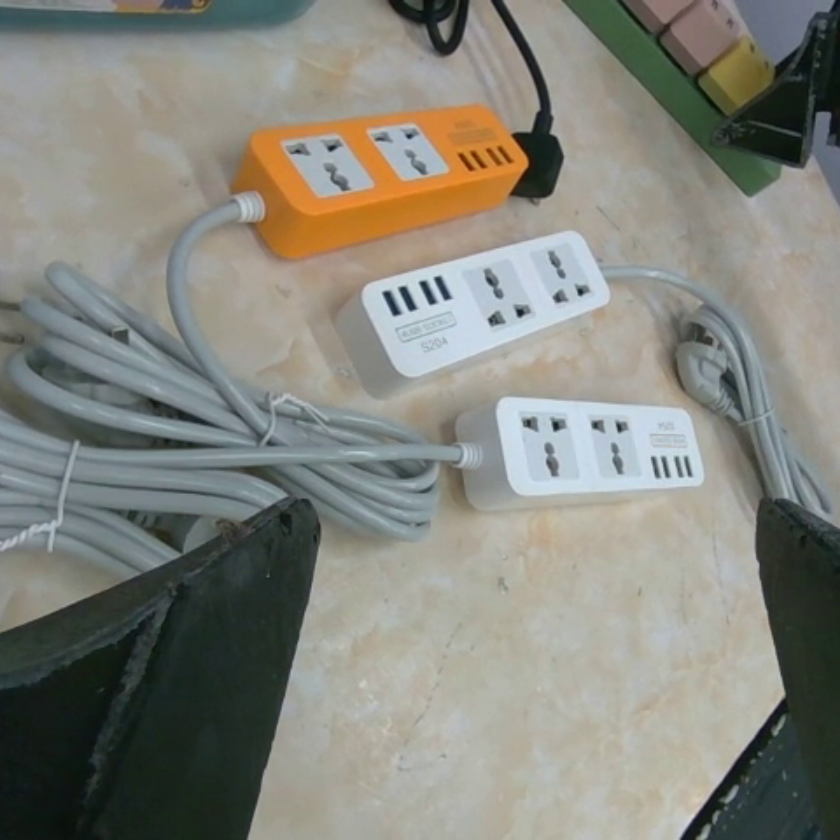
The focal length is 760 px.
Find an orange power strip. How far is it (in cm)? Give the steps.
Pixel: (359, 179)
Edge pixels: (373, 118), (386, 232)
Size in pixels = √((386 − 373)² + (232 − 118)²) = 115 px
Physical size ≈ 5.7 cm
Depth = focal length × physical size / size in pixels = 760 × 5.7 / 115 = 37.7 cm
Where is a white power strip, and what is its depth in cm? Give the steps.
Pixel: (452, 310)
Edge pixels: (452, 260), (490, 351)
Size in pixels = √((490 − 452)² + (351 − 260)²) = 99 px
Physical size ≈ 4.9 cm
Depth = focal length × physical size / size in pixels = 760 × 4.9 / 99 = 37.6 cm
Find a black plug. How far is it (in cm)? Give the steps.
Pixel: (539, 144)
Edge pixels: (536, 200), (538, 132)
Size in pixels = √((538 − 536)² + (200 − 132)²) = 68 px
Physical size ≈ 4.0 cm
Depth = focal length × physical size / size in pixels = 760 × 4.0 / 68 = 44.7 cm
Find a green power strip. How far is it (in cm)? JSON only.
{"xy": [632, 34], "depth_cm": 57.8}
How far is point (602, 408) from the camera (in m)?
0.405
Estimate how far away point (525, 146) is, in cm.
44.5
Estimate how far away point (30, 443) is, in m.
0.237
